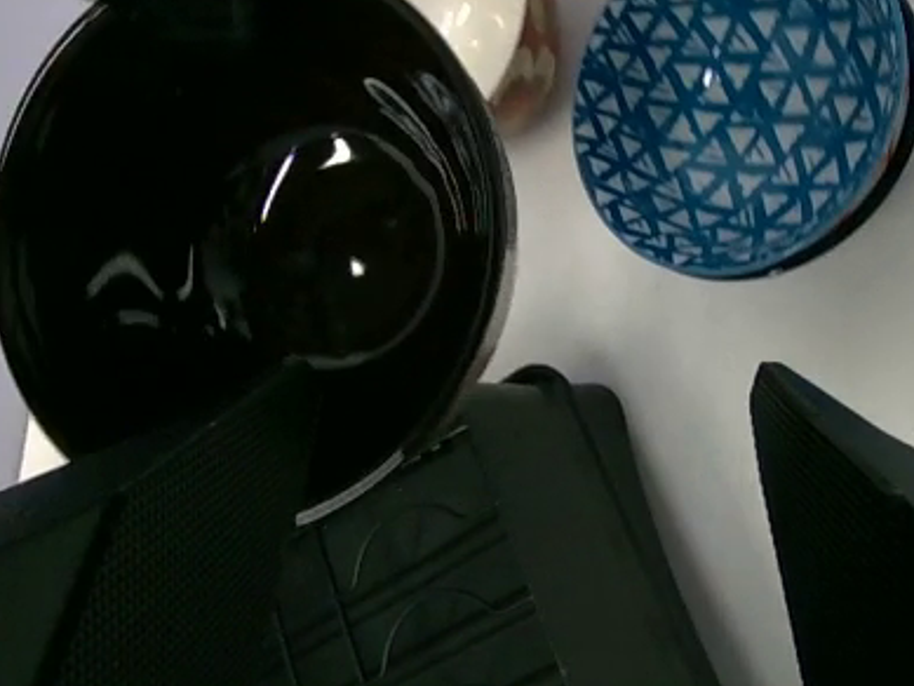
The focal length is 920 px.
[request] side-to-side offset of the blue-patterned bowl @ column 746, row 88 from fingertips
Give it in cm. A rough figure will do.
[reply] 7 cm right
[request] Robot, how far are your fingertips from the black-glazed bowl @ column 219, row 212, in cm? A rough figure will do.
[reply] About 11 cm
